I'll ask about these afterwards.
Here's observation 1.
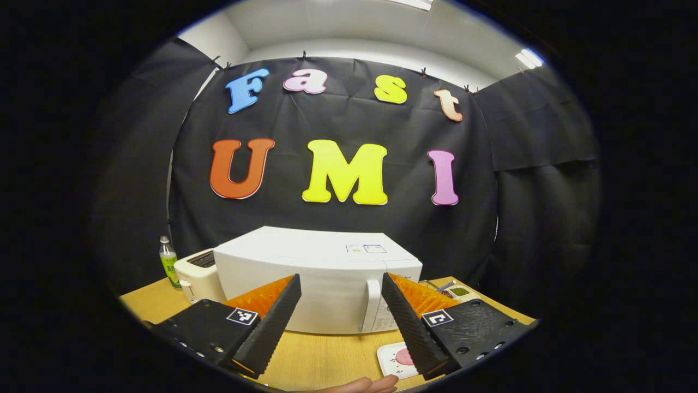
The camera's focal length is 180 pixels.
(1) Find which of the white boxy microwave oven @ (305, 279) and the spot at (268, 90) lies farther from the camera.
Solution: The spot at (268, 90).
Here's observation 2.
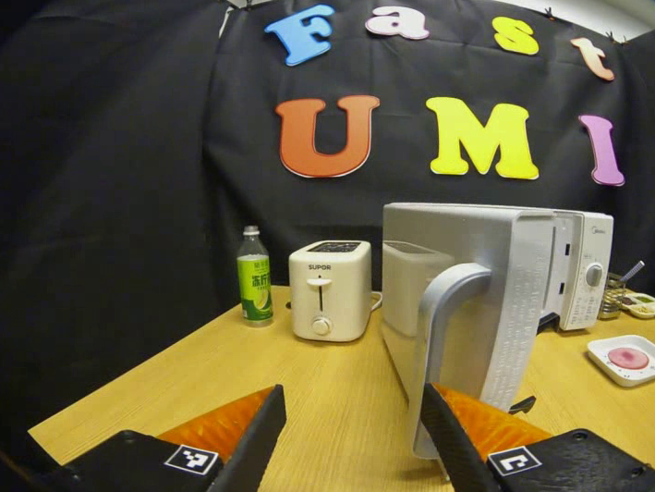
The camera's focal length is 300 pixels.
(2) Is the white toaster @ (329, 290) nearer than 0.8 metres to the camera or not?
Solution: Yes.
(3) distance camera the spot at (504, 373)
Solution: Around 0.131 metres.
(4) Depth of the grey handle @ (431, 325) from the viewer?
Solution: Around 0.143 metres.
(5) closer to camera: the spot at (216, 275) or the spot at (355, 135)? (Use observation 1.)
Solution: The spot at (216, 275).
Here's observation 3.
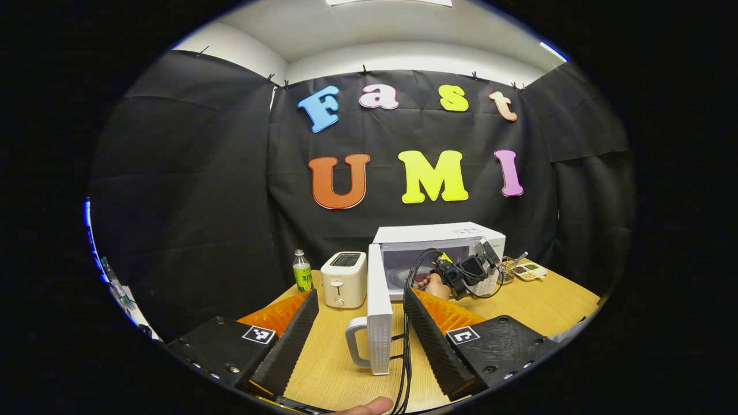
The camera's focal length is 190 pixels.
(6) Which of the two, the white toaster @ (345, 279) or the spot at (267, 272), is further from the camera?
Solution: The spot at (267, 272).
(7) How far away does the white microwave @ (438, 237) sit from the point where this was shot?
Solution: Around 0.533 metres.
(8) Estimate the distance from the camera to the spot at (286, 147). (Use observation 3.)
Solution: Around 0.924 metres.
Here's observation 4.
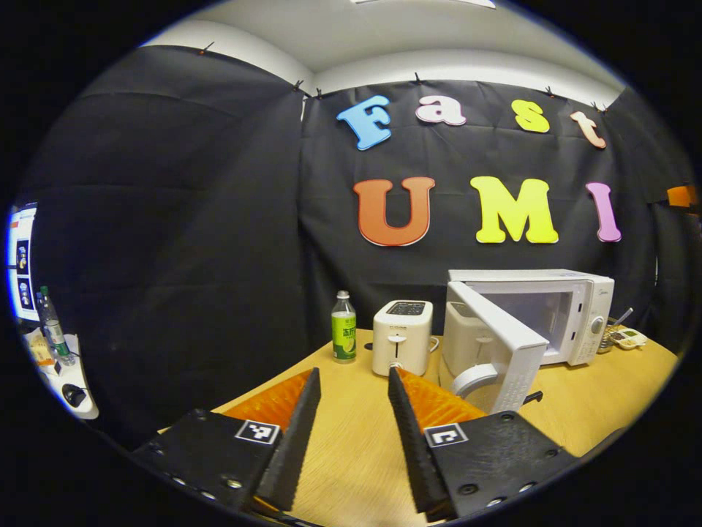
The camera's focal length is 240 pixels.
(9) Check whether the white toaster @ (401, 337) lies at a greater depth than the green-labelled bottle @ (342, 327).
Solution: No.
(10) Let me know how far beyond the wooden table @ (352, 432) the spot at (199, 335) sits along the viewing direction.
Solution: Around 0.353 metres.
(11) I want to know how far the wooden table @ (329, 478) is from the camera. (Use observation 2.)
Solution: Around 0.191 metres.
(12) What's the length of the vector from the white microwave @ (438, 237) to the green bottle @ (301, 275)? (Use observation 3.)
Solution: Around 0.478 metres.
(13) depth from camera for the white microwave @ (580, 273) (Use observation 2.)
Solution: Around 0.375 metres.
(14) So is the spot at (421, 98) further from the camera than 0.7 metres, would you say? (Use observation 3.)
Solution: Yes.
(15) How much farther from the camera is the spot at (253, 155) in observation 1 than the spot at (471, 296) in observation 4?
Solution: 0.356 metres.
